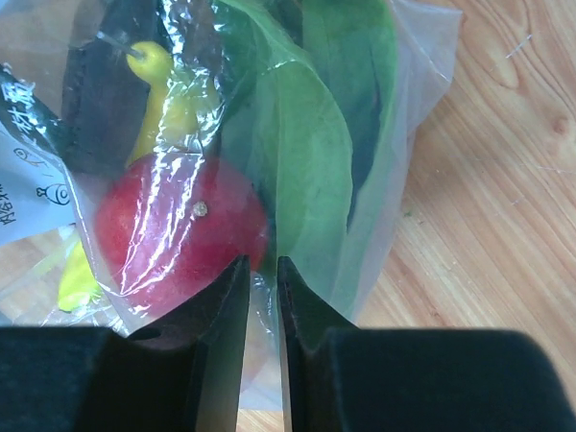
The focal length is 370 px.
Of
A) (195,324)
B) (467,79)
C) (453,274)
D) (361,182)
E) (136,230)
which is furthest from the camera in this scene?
(453,274)

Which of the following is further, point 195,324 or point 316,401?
point 195,324

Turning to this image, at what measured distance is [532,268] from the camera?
22.4 centimetres

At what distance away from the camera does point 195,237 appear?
14.2 cm

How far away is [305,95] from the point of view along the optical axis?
0.465 ft

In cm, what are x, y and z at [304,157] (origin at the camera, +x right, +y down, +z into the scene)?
(0.6, -2.3, 14.7)

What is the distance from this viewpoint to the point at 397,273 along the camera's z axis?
234 millimetres

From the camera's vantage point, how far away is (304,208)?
5.97 inches

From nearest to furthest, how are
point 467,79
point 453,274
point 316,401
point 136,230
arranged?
point 316,401 < point 136,230 < point 467,79 < point 453,274

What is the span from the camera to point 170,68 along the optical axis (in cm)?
14.5

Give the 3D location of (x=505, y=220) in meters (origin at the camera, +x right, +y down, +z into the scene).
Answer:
(0.125, 0.002, 0.217)

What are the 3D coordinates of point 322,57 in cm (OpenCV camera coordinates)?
(1.5, -7.0, 16.4)

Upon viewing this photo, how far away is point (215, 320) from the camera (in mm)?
83

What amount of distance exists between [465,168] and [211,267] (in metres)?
0.151

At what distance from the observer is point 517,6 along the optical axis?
18.3cm

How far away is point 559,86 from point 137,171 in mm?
208

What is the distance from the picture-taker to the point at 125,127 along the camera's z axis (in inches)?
5.77

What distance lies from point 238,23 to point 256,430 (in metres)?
0.282

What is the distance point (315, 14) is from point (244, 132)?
67 mm

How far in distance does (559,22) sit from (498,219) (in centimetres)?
10.2

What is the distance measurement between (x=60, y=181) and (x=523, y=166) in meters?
0.228

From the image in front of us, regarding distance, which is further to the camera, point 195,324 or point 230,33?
point 230,33

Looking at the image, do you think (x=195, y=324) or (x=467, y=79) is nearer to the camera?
(x=195, y=324)
